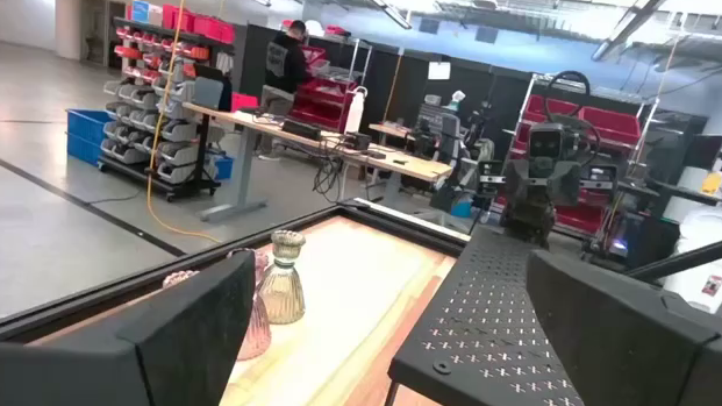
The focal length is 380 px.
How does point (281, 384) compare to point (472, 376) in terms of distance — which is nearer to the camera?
point (472, 376)

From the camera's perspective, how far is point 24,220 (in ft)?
7.080

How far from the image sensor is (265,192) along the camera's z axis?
371.3cm

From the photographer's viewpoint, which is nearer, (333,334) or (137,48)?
(333,334)

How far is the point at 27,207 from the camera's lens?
7.552 ft

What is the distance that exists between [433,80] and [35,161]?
417.6 cm

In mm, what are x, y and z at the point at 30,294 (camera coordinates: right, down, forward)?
(-1413, 393, 1592)

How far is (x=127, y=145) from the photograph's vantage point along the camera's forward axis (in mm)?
3097

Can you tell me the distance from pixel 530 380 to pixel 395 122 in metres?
5.011

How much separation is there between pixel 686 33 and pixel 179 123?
5269 millimetres

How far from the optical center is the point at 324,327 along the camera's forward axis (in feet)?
1.417

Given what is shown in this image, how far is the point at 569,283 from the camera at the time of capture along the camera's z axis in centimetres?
8.7

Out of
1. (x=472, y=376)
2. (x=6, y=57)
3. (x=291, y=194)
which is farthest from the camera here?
(x=6, y=57)

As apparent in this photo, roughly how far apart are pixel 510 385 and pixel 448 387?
0.035m

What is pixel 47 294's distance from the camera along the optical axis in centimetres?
161.4

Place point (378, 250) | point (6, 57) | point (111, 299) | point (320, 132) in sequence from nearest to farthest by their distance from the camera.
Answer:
point (111, 299) < point (378, 250) < point (320, 132) < point (6, 57)

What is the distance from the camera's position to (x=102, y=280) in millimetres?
1803

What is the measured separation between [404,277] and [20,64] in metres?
7.134

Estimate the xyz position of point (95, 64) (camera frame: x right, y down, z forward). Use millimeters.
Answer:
(-4005, -2092, 5636)

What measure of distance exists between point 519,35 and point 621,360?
18.624ft

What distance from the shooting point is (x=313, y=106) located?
534.4 cm

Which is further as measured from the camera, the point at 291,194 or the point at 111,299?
the point at 291,194

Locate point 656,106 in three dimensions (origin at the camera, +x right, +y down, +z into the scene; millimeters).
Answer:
(3294, -1077, 4158)
